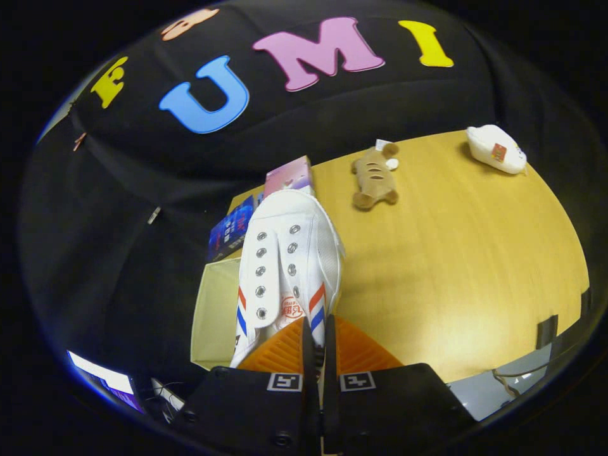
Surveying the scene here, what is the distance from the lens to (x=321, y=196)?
0.68 m

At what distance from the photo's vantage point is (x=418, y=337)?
28.6 centimetres

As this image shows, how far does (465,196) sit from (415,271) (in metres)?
0.27

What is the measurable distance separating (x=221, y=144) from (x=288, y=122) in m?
0.29

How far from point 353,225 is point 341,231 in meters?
0.04

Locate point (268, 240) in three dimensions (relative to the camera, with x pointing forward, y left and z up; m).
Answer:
(0.158, 0.027, -0.011)

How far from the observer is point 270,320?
12.3 centimetres

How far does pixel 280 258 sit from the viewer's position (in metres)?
0.15

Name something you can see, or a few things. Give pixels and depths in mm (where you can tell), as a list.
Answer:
- pink box (289,174): 652 mm
- white shoe (284,266): 144 mm
- white pouch (497,148)
- blue box (232,231): 693 mm
- pale storage box (215,316): 412 mm
- brown plush toy (375,178): 501 mm

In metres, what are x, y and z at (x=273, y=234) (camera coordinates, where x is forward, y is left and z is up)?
(0.160, 0.023, -0.006)

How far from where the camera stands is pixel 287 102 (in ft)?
1.96

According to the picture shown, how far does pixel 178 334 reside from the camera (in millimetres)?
787

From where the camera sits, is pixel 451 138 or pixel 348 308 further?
pixel 451 138

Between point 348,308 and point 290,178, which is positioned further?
point 290,178

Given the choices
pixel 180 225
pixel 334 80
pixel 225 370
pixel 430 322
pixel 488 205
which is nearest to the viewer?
pixel 225 370

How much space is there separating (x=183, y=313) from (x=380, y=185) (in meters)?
1.12

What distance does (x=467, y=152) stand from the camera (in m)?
0.47

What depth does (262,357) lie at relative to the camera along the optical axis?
0.08 meters
